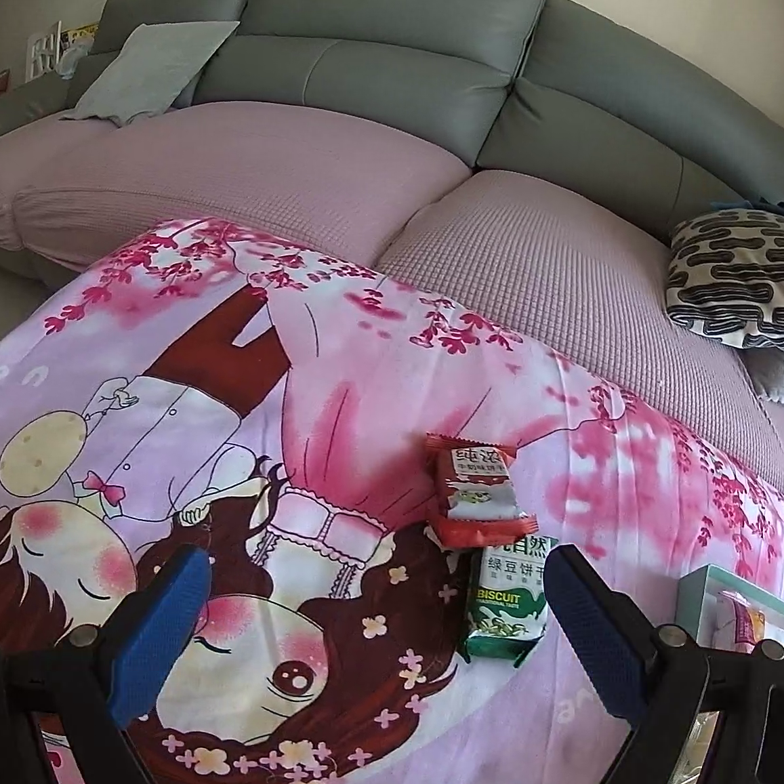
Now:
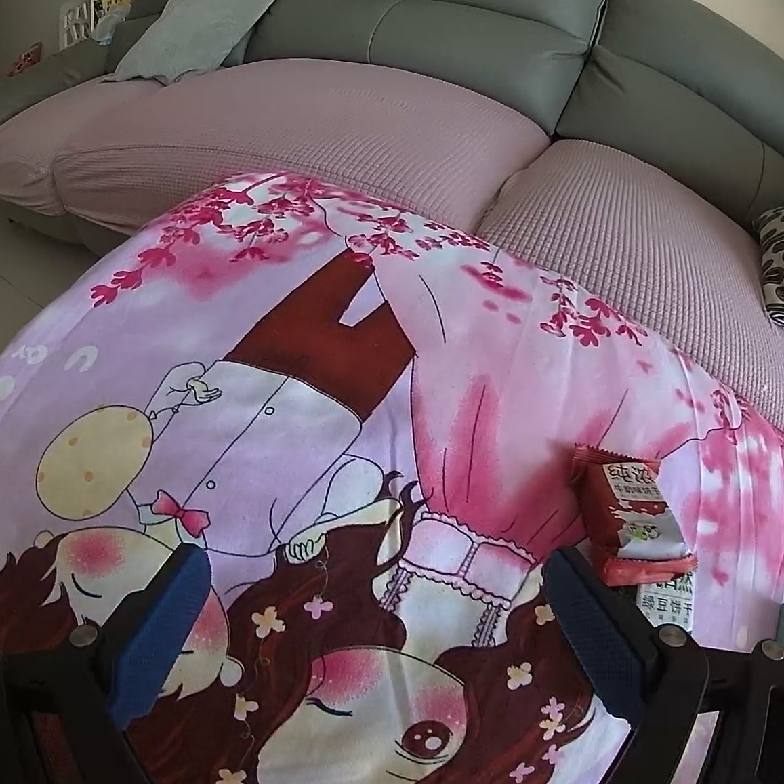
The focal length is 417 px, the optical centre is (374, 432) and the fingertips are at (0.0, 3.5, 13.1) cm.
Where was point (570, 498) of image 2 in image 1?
[425, 480]
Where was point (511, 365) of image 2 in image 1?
[375, 372]
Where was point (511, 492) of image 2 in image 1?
[366, 473]
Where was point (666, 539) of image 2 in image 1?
[497, 503]
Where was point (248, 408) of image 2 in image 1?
[157, 410]
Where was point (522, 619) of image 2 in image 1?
[376, 577]
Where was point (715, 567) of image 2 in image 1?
[588, 543]
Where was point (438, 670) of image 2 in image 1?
[300, 617]
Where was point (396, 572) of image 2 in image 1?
[265, 535]
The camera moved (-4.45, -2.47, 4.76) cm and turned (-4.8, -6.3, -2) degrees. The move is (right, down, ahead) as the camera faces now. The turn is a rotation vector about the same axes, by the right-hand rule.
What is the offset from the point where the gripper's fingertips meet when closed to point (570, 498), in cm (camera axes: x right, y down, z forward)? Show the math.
In image 1: (425, 480)
Lens distortion: too large to triangulate
Estimated depth ≈ 19.4 cm
Right of the camera ≈ 10.0 cm
Down from the camera ≈ 3.4 cm
From the fingertips = (right, down, depth) - fingertips = (10.0, 3.4, 19.4) - (0.0, 3.5, 13.1) = (10.0, -0.1, 6.3) cm
Between the fingers? no
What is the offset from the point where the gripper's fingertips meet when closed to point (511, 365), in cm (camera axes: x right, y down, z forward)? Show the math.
In image 1: (375, 372)
Lens distortion: too large to triangulate
Estimated depth ≈ 22.5 cm
Right of the camera ≈ 7.8 cm
Down from the camera ≈ -3.8 cm
From the fingertips = (right, down, depth) - fingertips = (7.8, -3.8, 22.5) - (0.0, 3.5, 13.1) = (7.8, -7.3, 9.4) cm
Between the fingers? no
